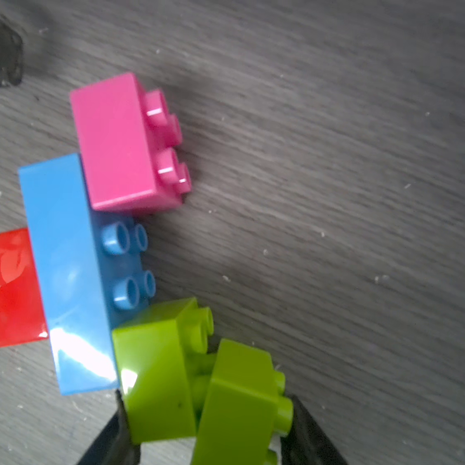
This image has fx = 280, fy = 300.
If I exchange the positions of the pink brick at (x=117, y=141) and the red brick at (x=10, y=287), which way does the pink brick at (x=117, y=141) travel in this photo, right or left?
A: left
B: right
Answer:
A
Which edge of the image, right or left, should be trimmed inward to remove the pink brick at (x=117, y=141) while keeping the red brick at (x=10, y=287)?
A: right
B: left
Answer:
A
